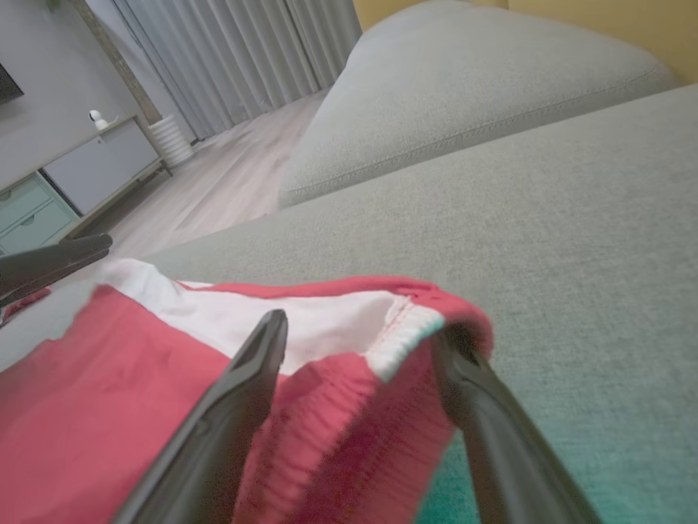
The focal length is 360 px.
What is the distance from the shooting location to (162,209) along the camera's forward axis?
2223 mm

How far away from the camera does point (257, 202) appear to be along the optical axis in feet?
5.34

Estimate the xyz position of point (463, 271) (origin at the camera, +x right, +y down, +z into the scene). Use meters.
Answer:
(0.056, 0.005, 0.174)

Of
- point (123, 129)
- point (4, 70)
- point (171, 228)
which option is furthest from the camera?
point (123, 129)

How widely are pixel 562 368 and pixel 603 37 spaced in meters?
0.60

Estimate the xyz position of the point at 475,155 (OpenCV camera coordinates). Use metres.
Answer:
(0.102, -0.085, 0.294)

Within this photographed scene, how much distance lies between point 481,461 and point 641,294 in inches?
4.30

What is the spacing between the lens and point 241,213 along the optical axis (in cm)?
158.1

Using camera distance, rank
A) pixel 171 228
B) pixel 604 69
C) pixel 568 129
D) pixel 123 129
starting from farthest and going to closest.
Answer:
1. pixel 123 129
2. pixel 171 228
3. pixel 604 69
4. pixel 568 129

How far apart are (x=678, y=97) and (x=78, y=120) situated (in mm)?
3353

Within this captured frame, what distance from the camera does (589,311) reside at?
13.2 cm

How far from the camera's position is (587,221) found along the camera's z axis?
6.77 inches

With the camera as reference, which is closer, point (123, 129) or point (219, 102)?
point (123, 129)

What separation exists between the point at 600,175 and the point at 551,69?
13.56 inches

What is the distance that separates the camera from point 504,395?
0.07 m

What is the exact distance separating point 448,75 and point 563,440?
0.58m

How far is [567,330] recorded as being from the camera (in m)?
0.13

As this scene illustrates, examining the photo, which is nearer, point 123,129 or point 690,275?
point 690,275

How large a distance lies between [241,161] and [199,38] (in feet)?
5.95

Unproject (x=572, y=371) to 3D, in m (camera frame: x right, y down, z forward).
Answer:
(0.076, 0.037, 0.117)

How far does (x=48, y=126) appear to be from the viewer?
2.40 m

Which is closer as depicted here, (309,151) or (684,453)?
(684,453)

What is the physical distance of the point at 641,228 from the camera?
0.16 m
